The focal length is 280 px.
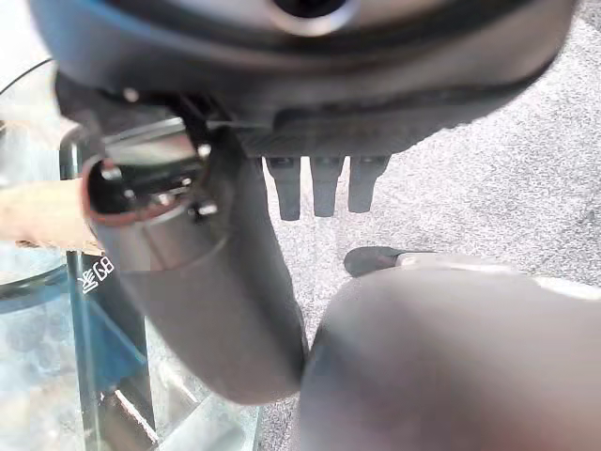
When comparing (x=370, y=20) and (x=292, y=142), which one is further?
(x=292, y=142)

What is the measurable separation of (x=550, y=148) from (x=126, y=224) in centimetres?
76.8

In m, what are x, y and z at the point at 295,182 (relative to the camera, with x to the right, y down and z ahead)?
(-0.001, -0.020, 0.113)

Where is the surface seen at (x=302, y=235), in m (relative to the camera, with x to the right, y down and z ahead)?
(0.011, 0.003, 0.645)

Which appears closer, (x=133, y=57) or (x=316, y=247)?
(x=133, y=57)

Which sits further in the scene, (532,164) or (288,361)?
(532,164)

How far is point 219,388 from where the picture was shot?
8.8 cm

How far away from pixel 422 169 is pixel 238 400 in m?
0.614

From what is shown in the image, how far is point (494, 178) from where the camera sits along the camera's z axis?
23.05 inches

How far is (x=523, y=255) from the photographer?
1.904 feet

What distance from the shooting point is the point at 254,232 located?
0.219ft

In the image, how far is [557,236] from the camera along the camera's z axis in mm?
572

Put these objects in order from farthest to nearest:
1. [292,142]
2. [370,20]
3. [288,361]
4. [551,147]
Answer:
[551,147], [288,361], [292,142], [370,20]

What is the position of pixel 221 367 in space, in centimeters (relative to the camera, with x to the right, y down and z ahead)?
(-2.2, 3.8, 8.2)

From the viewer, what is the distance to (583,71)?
563mm

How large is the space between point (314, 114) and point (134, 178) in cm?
3.9

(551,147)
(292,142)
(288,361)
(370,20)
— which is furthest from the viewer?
(551,147)

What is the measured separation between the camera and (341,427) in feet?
0.313

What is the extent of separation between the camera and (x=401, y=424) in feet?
0.318

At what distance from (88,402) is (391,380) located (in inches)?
16.97

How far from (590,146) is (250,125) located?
2.601 feet

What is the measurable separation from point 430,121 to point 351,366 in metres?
0.085

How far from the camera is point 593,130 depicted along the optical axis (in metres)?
0.561
